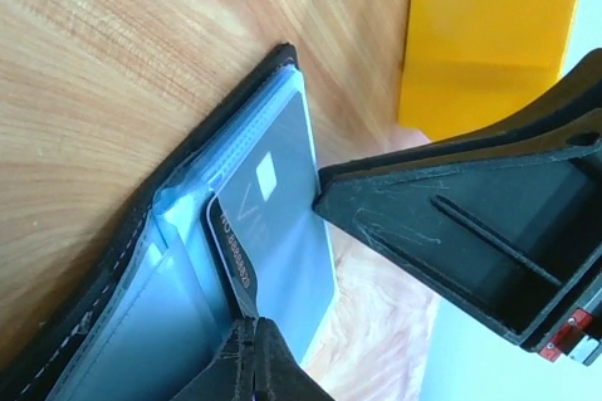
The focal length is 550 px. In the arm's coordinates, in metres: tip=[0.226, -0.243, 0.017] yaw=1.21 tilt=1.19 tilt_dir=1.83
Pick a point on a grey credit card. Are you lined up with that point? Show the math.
Grey credit card: pixel (264, 224)
Where the gripper would land if it went straight down: (211, 316)
Gap right in the picture ≈ 0.008 m
Gap up in the picture ≈ 0.028 m
Picture right, in the arm's axes = (cos(yaw), sin(yaw)) = (cos(1.21), sin(1.21)) = (0.353, 0.936)
Picture up, in the arm's axes = (-sin(yaw), cos(yaw)) = (-0.936, 0.353)
Move = gap right * picture right + gap up * picture up = 0.008 * (0.353, 0.936) + 0.028 * (-0.936, 0.353) = (-0.023, 0.017) m
New position = tip + move = (0.226, -0.243) + (-0.023, 0.017) = (0.203, -0.226) m
Length of the move = sqrt((-0.023)^2 + 0.017^2) = 0.029 m
Lined up (within 0.02 m)? 0.029 >= 0.02, so no
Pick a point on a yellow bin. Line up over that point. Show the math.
Yellow bin: pixel (493, 1)
Where the gripper would land if it went straight down: (211, 316)
Gap right in the picture ≈ 0.182 m
Gap up in the picture ≈ 0.102 m
Picture right, in the arm's axes = (cos(yaw), sin(yaw)) = (cos(1.21), sin(1.21)) = (0.353, 0.936)
Picture up, in the arm's axes = (-sin(yaw), cos(yaw)) = (-0.936, 0.353)
Move = gap right * picture right + gap up * picture up = 0.182 * (0.353, 0.936) + 0.102 * (-0.936, 0.353) = (-0.031, 0.206) m
New position = tip + move = (0.226, -0.243) + (-0.031, 0.206) = (0.195, -0.037) m
Length of the move = sqrt((-0.031)^2 + 0.206^2) = 0.208 m
Lined up before the move (within 0.02 m)? 0.208 >= 0.02, so no
